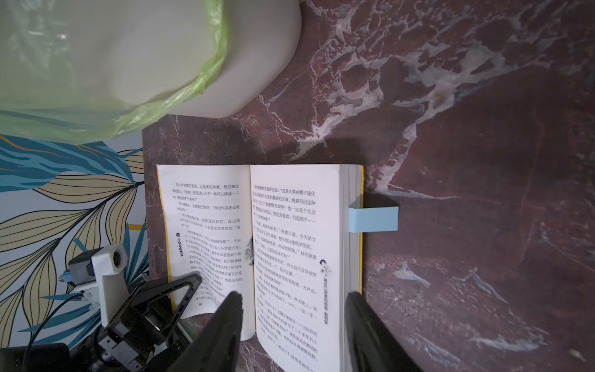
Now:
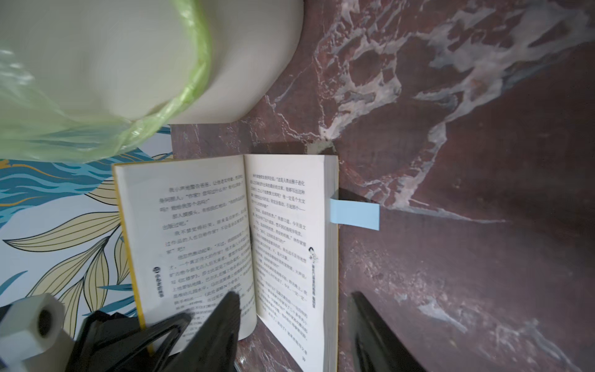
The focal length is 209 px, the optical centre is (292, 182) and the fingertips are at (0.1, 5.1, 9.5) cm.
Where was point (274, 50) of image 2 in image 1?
[276, 55]
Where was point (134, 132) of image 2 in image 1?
[135, 117]
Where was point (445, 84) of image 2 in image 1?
[416, 95]
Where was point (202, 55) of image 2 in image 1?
[221, 51]
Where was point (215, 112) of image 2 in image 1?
[209, 107]
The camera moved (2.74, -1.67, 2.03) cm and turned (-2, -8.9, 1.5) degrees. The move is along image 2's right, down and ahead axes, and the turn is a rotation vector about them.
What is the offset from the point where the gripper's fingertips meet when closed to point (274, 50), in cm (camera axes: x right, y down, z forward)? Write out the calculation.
Match in image 1: (276, 55)
Lens distortion: small
Without the rotation = (276, 55) rotated by (2, 8.9, -1.5) degrees = (305, 45)
Disparity in x = 305 - 274 = 31 px
Pixels from centre = 305 - 292 = 13 px
Depth = (focal length * move right - pixels from centre * move ahead) / disparity = (209 * 2.74 - 13 * 2.03) / 31 = (572.66 - 26.39) / 31 = 546.27 / 31 = 17.6 cm
Right of the camera ≈ -1.5 cm
Down from the camera ≈ -10.3 cm
From the fingertips = (right, down, depth) - fingertips = (-1.5, -10.3, 17.6) - (0.1, 5.1, 9.5) = (-1.6, -15.4, 8.1) cm
Between the fingers? no
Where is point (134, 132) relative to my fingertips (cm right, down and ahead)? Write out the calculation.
Match in image 1: (135, 117)
Lens distortion: small
Without the rotation = (135, 117) rotated by (2, 8.9, -1.5) degrees = (178, 119)
Disparity in x = 178 - 134 = 44 px
Pixels from centre = 178 - 292 = -114 px
Depth = (focal length * move right - pixels from centre * move ahead) / disparity = (209 * 2.74 - (-114) * 2.03) / 44 = (572.66 - (-231.42)) / 44 = 804.08 / 44 = 18.3 cm
Right of the camera ≈ -13.8 cm
Down from the camera ≈ -4.1 cm
From the fingertips = (right, down, depth) - fingertips = (-13.8, -4.1, 18.3) - (0.1, 5.1, 9.5) = (-13.9, -9.2, 8.8) cm
Between the fingers? no
